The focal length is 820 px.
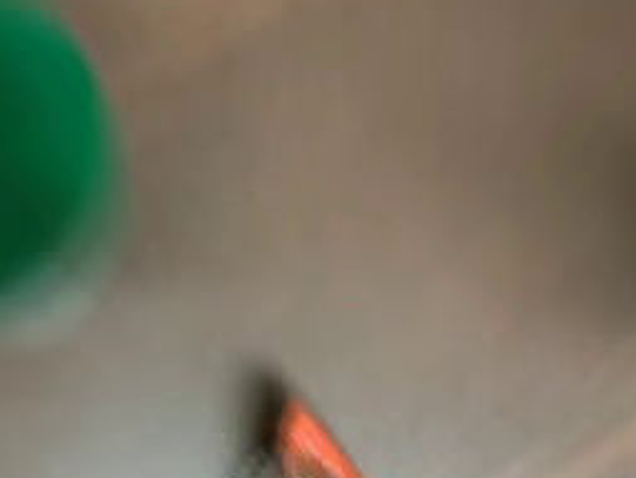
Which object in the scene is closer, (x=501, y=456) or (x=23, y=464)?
(x=23, y=464)

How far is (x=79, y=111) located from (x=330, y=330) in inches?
4.60

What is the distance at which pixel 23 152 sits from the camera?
139 mm

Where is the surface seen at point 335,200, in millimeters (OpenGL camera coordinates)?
(4, 11, -243)

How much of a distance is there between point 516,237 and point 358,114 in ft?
0.201

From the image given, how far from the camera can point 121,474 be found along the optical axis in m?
0.216

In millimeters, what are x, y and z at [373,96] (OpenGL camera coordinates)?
(15, 42, -250)

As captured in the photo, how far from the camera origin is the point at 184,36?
0.235 meters

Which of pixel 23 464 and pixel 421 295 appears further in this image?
pixel 421 295

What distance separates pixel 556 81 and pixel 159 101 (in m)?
0.123

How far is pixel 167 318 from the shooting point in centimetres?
22.5

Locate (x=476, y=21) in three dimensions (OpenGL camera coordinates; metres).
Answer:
(0.047, 0.066, -0.262)

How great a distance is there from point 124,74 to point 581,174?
0.469 feet

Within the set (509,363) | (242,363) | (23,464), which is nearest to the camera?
(23,464)

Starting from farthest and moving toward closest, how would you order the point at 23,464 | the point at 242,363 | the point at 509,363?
1. the point at 509,363
2. the point at 242,363
3. the point at 23,464

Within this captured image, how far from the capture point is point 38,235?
13.8 centimetres

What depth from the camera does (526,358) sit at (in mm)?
255

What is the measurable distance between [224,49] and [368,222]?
6.5 centimetres

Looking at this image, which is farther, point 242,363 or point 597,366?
point 597,366

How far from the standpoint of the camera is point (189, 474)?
222 mm

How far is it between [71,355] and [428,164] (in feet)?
0.389

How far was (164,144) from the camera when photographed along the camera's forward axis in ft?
0.753

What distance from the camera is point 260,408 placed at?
22.9cm
